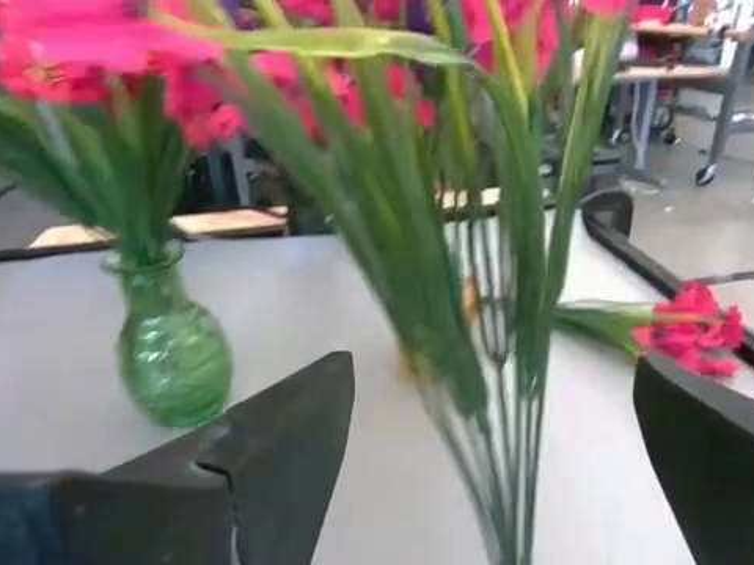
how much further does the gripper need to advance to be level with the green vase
20.3 cm
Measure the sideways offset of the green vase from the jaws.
left: 19.7 cm
